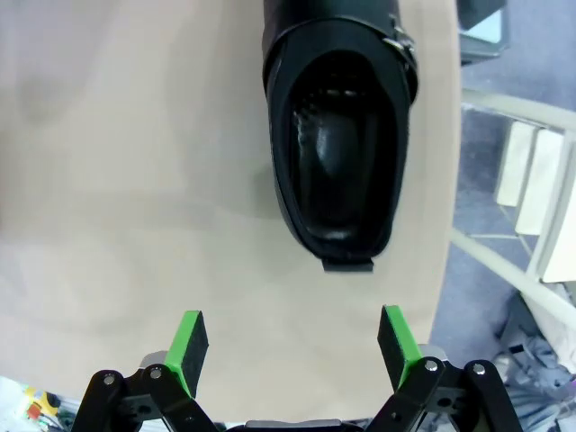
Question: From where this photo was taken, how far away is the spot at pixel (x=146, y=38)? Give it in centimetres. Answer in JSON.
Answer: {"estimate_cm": 20.0}

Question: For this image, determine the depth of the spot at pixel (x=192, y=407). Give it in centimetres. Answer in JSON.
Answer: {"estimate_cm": 7.7}

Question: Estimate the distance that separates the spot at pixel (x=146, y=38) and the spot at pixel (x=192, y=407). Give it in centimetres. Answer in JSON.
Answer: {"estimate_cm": 23.7}

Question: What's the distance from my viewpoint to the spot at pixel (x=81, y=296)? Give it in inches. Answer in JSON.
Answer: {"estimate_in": 11.9}

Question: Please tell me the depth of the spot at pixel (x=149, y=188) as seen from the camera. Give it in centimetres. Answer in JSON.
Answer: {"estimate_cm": 25.0}

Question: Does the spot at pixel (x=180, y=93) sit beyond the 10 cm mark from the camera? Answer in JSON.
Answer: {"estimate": true}

